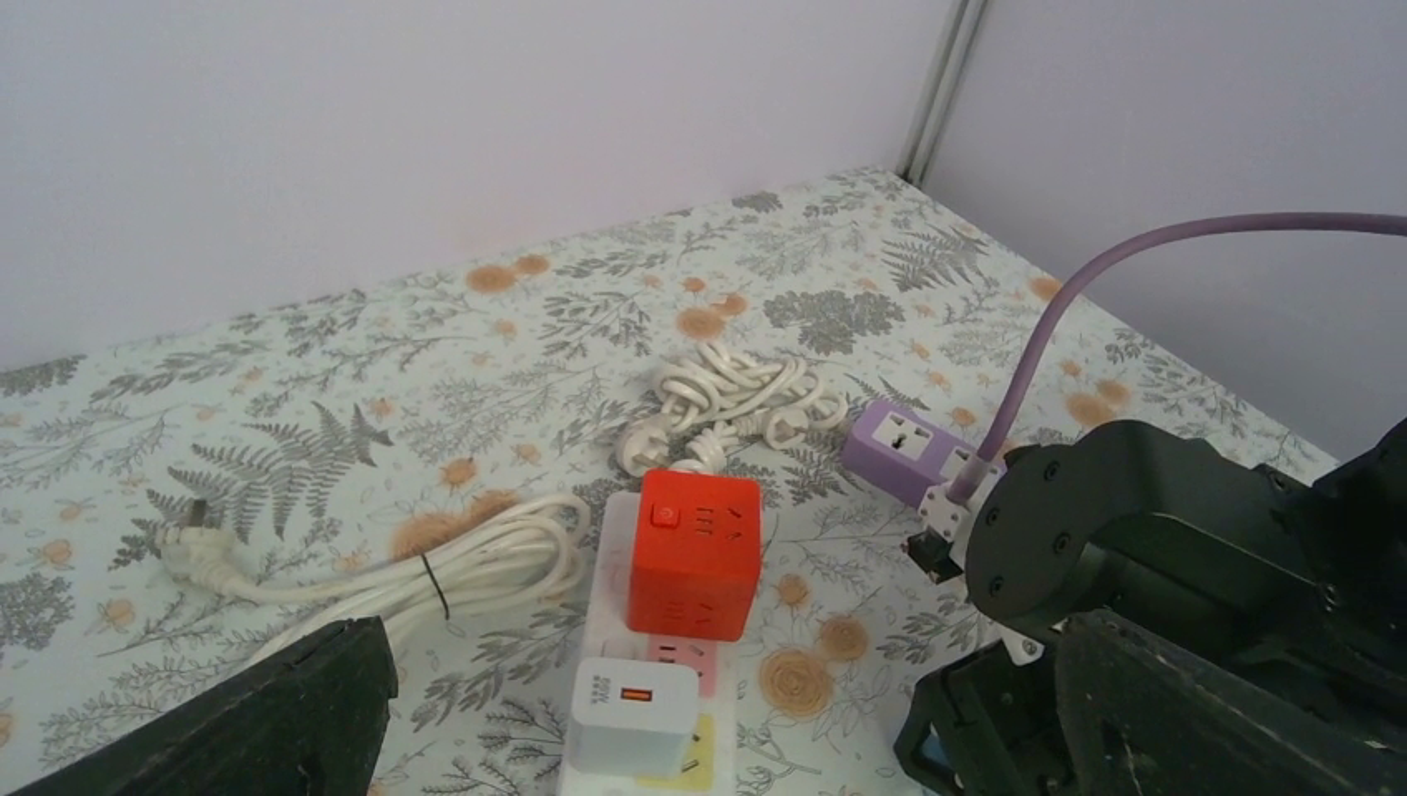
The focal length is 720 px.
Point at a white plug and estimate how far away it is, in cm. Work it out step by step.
Position in the image: (632, 695)
Edges: (572, 714), (696, 722)
Span in the image = sqrt((696 - 572)^2 + (722 - 714)^2) = 124 px
True span: about 4.9 cm
Depth = focal length * true span / span in the image = 720 * 4.9 / 124 = 28.5 cm
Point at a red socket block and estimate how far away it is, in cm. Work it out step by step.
Position in the image: (696, 564)
Edges: (688, 636), (707, 475)
Span in the image = sqrt((707 - 688)^2 + (636 - 475)^2) = 162 px
True span: about 8.0 cm
Depth = focal length * true span / span in the image = 720 * 8.0 / 162 = 35.6 cm
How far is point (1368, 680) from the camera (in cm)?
18.3
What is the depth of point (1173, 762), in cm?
7.2
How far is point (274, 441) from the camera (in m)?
0.455
